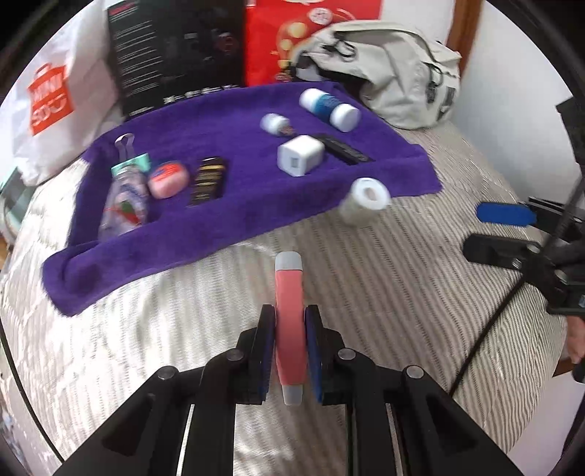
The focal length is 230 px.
> which is nearer, the spot at (317,216) or the spot at (259,350)
Format: JSON
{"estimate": "spot at (259,350)"}
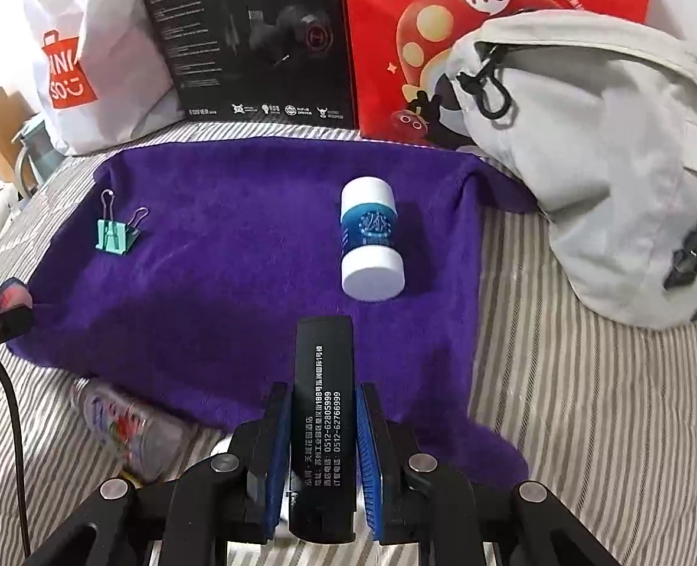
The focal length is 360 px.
> which is nearer, the spot at (519,405) or the spot at (359,107)
Format: JSON
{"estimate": "spot at (519,405)"}
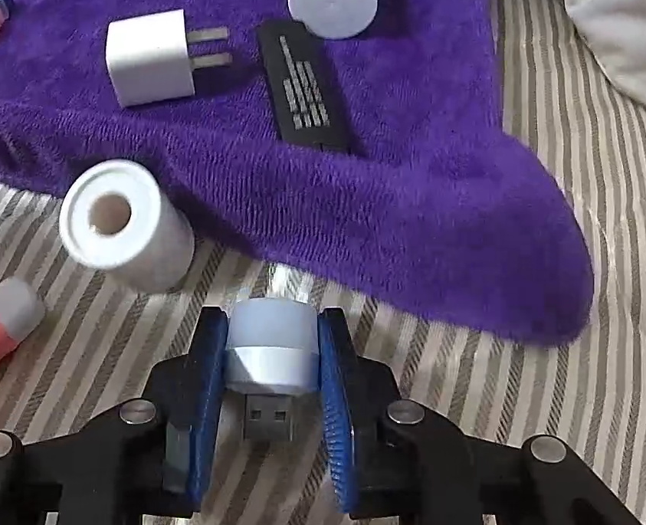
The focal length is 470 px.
> which is nearer, the spot at (214,384) or the spot at (490,306)
Format: JSON
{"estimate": "spot at (214,384)"}
